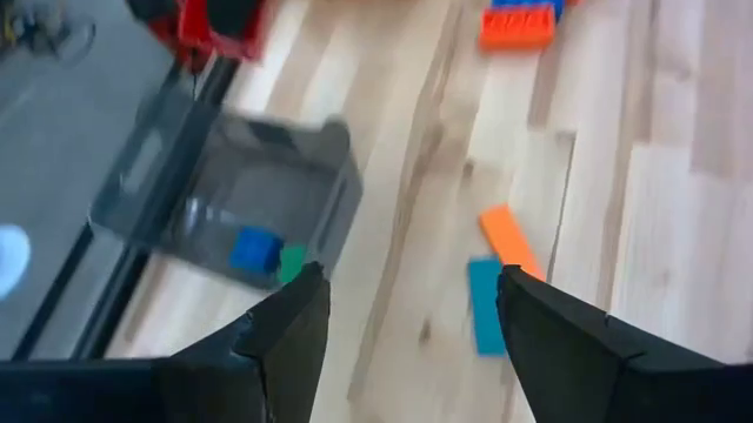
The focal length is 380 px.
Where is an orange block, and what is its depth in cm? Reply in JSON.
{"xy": [502, 233], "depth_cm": 30.3}
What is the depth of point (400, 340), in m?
0.304
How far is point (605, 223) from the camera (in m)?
0.302
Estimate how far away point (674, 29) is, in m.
0.345
